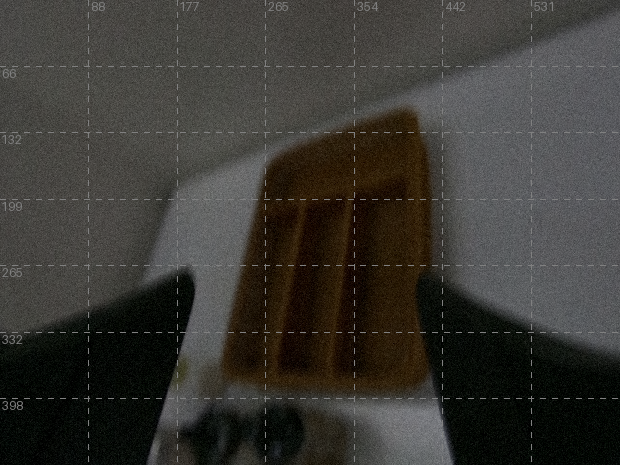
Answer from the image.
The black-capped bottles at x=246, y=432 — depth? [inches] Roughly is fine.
15 inches
